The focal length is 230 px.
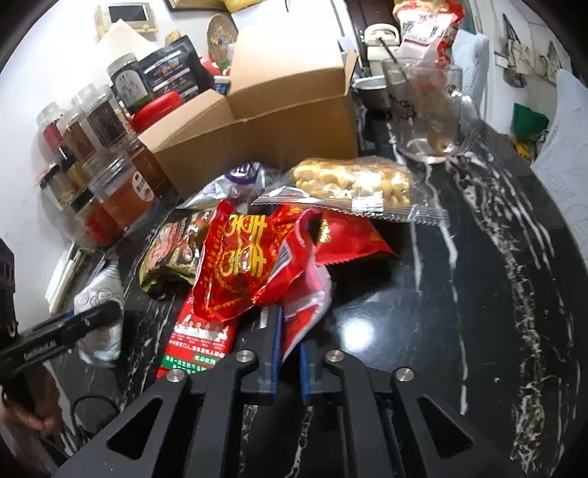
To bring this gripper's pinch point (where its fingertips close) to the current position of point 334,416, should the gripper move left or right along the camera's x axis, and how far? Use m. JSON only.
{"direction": "right", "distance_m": 0.023}

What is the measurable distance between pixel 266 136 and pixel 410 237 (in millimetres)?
150

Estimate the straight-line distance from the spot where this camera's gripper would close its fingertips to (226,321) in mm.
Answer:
46

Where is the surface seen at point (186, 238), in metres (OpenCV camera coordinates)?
(-0.082, -0.010, 0.167)

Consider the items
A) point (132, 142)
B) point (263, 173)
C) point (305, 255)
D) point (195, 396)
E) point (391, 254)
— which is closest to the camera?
point (195, 396)

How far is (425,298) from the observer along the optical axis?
4.80 inches

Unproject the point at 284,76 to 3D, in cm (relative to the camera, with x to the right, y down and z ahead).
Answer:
(-0.9, -31.2, 31.7)

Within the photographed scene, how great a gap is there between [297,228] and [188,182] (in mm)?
205

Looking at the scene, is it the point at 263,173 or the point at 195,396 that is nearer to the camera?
the point at 195,396

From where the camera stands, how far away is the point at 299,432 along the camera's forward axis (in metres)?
0.095

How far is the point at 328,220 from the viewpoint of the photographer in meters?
0.124

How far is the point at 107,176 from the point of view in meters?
0.229

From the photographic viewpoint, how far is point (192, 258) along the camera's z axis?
15.6cm

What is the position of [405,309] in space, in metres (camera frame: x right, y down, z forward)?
(0.071, 0.036, 0.122)

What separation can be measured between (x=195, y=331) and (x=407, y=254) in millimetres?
159

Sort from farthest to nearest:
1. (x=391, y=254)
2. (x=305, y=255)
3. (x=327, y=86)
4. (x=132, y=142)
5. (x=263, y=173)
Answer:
(x=327, y=86) → (x=132, y=142) → (x=263, y=173) → (x=391, y=254) → (x=305, y=255)

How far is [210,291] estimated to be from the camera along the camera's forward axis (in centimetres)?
13.5

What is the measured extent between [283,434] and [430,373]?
0.290 ft

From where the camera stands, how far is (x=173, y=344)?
140 mm

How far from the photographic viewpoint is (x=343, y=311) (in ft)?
0.443

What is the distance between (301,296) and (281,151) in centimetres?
14.5

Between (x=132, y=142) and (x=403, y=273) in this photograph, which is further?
(x=132, y=142)

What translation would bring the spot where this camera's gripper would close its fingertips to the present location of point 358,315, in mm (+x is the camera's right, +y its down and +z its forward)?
(41, 3, 1)

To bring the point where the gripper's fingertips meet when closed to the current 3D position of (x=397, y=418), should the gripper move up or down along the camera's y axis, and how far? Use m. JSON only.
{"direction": "down", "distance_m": 0.019}

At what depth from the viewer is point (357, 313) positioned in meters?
0.131

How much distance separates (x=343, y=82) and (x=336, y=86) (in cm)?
1.7
